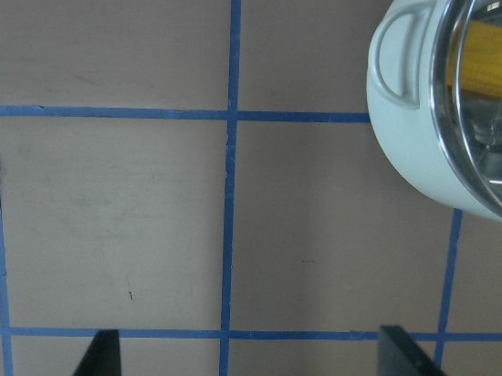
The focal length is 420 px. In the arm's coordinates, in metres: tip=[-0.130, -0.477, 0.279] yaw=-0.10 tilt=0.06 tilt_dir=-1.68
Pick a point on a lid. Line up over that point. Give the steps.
Lid: pixel (462, 31)
Spot straight below the gripper: (224, 195)
Error right in the image ≈ 0.156 m
Error up in the image ≈ 0.138 m
Image right, in the arm's axes = (cos(yaw), sin(yaw)) = (cos(-0.10), sin(-0.10)) = (0.995, -0.100)
Image up, in the arm's axes = (-sin(yaw), cos(yaw)) = (0.100, 0.995)
Move = error right × image right + error up × image up = 0.156 × (0.995, -0.100) + 0.138 × (0.100, 0.995) = (0.169, 0.122) m
New position = tip + move = (-0.130, -0.477) + (0.169, 0.122) = (0.039, -0.355) m
Length of the move = √(0.169² + 0.122²) = 0.208 m
Lined up already (within 0.02 m)? 0.208 ≥ 0.02, so no
